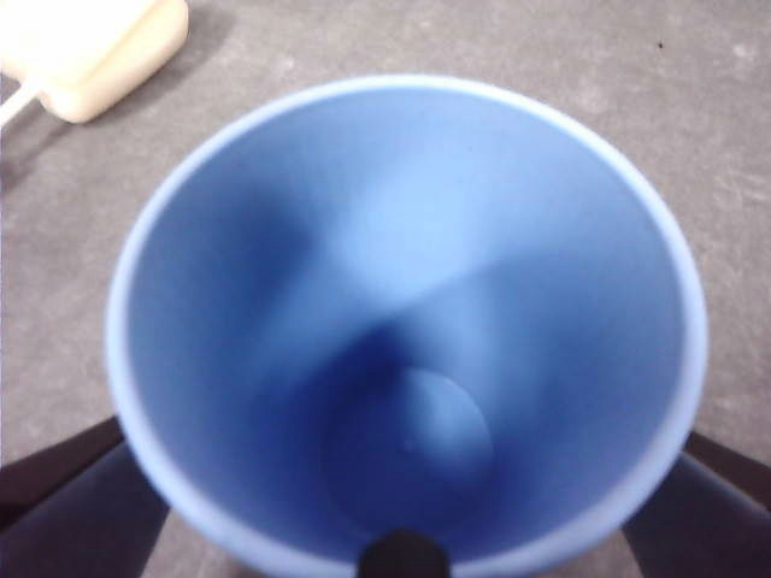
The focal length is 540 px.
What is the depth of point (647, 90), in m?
0.26
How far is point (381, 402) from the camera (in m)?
0.16
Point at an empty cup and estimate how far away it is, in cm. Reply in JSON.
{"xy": [399, 312], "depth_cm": 14.3}
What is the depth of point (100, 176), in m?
0.23
